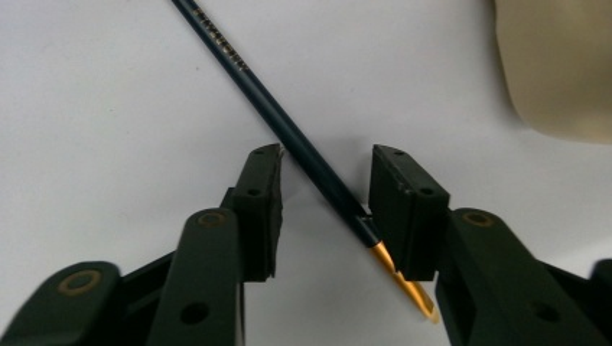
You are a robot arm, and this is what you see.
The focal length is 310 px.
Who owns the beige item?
Can't tell from the photo.
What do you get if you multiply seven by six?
Seven times six is 42.
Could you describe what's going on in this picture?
A robot's black two-finger gripper is open above a pale, plain surface, with a slim dark stick with a golden end lying between its fingers. Part of a beige object with a rounded edge shows in the top right corner.
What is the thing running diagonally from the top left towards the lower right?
A thin dark stick, like a paintbrush or pencil.
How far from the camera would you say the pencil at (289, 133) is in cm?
10 centimeters
